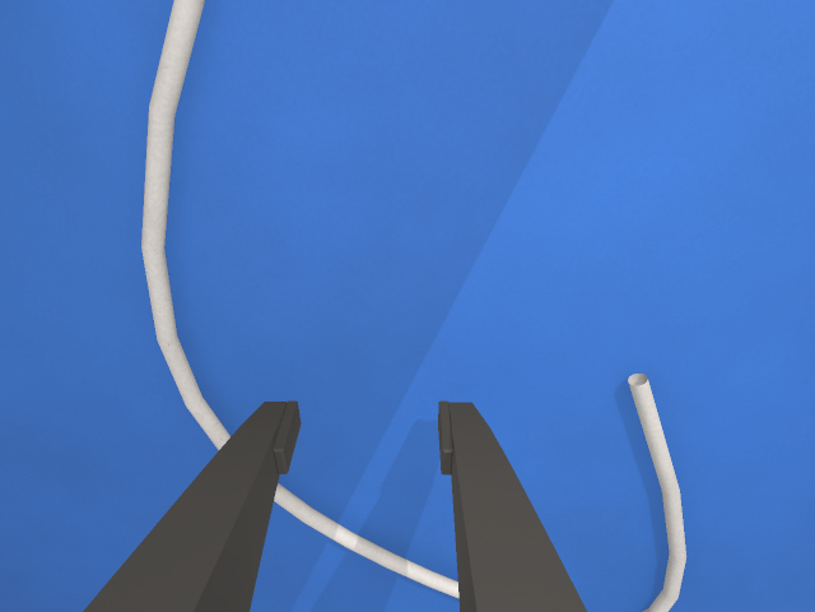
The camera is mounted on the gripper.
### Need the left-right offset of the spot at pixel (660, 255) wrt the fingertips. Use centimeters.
right by 6.3 cm

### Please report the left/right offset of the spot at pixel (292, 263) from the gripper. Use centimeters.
left by 1.6 cm

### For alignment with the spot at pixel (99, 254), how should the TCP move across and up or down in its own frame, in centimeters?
left by 6.0 cm, up by 3.5 cm

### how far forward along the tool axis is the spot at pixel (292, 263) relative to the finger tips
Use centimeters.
about 1.1 cm

